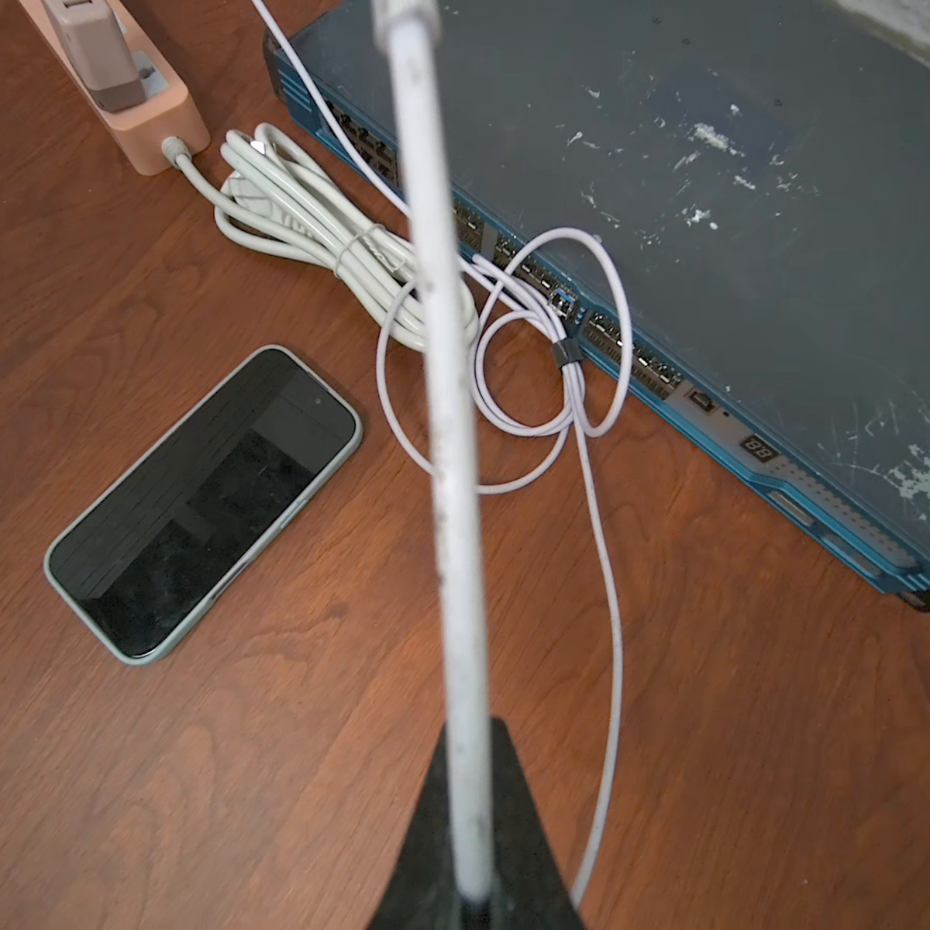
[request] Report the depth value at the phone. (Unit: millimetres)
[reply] Around 246 millimetres.
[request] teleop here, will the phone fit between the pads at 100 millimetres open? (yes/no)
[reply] Yes.
